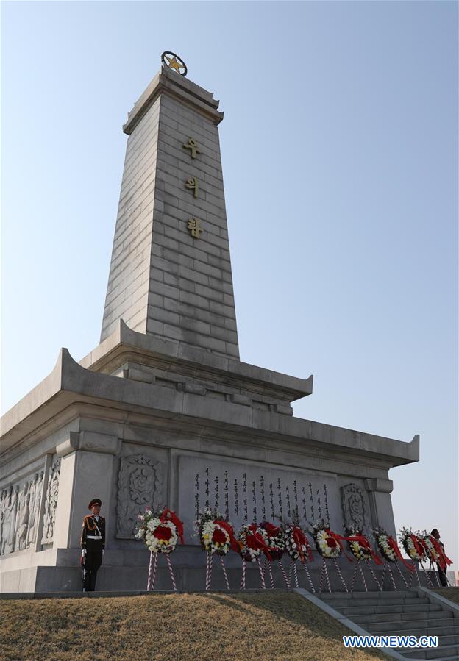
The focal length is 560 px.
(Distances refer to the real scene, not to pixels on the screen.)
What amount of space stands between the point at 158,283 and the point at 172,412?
3.51 meters

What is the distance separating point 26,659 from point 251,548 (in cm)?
453

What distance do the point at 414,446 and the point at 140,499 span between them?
725 cm

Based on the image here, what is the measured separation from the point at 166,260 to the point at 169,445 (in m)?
4.50

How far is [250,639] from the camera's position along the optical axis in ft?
19.0

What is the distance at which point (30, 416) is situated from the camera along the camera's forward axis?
9711 millimetres

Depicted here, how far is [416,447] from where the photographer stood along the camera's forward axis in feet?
43.9

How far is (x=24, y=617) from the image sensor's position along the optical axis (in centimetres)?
528

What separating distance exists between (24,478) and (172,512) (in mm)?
3618

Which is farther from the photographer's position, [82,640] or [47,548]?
[47,548]

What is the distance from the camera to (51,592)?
6121 millimetres

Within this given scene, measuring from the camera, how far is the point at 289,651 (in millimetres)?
5723

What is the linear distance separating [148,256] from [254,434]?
459 centimetres

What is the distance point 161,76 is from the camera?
15352 mm

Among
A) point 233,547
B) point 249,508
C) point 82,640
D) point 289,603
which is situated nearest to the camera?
point 82,640

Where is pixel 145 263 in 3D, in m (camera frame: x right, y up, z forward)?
(-1.87, 1.48, 12.32)

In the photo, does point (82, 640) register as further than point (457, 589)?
No

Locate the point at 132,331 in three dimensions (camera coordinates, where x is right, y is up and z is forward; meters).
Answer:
(-1.78, -0.03, 10.25)

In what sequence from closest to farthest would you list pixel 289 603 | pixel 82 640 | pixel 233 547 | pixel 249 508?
1. pixel 82 640
2. pixel 289 603
3. pixel 233 547
4. pixel 249 508

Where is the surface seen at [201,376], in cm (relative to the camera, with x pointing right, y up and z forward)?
(-56, -93, 1136)

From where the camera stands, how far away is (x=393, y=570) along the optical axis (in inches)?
453

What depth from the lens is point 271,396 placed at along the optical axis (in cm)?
1238

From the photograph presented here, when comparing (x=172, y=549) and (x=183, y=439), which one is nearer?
(x=172, y=549)
